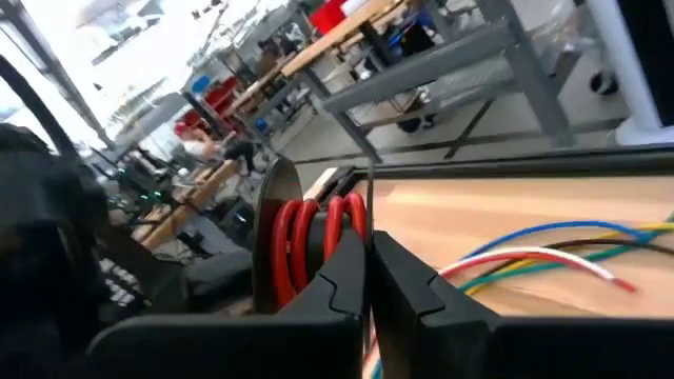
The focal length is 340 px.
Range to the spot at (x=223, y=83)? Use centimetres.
501.4 centimetres
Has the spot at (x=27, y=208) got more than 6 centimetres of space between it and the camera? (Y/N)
Y
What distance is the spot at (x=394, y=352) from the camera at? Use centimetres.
7.9 centimetres
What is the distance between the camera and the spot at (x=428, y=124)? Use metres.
2.524 metres
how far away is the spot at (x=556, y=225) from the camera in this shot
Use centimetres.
31.2 centimetres
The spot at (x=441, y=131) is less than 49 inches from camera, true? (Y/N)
N
